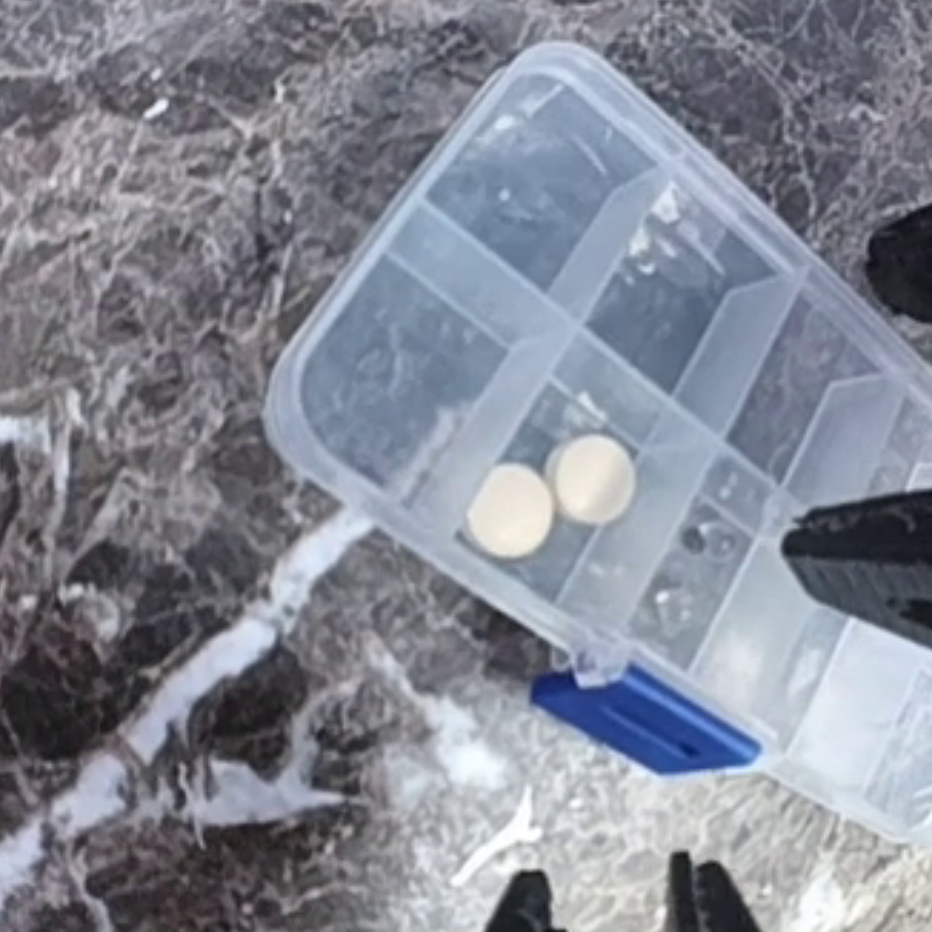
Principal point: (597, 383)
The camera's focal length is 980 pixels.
Estimate the camera-relative 3D coordinates of the blue latch. Units: cm. Axes: x forward, y right, z up.
[11.7, 0.4, -4.1]
